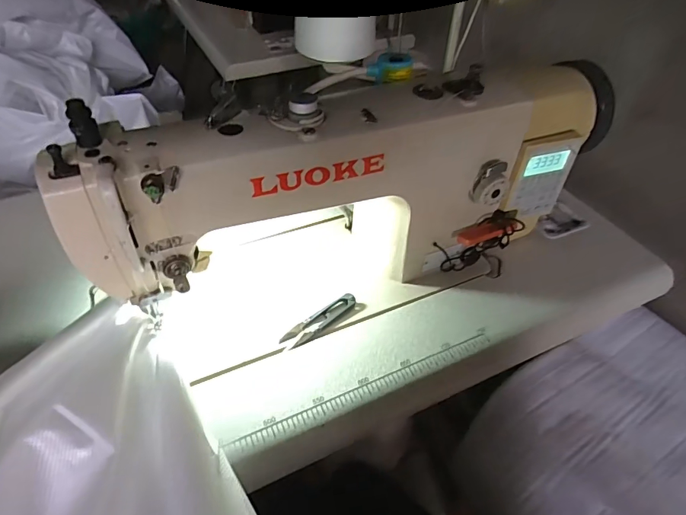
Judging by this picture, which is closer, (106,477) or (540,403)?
(106,477)

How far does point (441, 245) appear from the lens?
0.54m

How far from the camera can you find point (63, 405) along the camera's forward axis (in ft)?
1.23

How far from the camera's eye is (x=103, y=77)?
1.12 m

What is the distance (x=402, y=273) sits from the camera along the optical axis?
21.70 inches

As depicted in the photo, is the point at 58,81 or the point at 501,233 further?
the point at 58,81

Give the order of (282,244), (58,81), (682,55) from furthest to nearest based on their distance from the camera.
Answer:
(58,81) > (682,55) > (282,244)

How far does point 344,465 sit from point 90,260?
0.42 m

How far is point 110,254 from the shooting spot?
0.37 meters

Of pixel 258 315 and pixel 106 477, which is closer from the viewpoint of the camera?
pixel 106 477

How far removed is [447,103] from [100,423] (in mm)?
428

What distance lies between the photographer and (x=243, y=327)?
516 millimetres

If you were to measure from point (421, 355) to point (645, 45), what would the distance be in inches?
31.81

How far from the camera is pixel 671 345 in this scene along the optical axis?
2.394 ft

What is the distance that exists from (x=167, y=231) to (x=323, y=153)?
149 millimetres

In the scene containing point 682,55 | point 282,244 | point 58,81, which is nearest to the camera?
point 282,244

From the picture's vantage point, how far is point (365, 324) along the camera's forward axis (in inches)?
20.19

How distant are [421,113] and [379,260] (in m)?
0.22

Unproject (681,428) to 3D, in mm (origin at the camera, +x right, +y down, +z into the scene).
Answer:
(509, 257, 670)

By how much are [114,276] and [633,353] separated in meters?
0.76

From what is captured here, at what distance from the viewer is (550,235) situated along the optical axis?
25.43 inches

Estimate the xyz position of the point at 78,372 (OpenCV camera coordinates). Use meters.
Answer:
(-0.239, 0.104, 0.403)

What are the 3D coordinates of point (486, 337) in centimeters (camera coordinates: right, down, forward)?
(16.3, 9.0, 50.5)
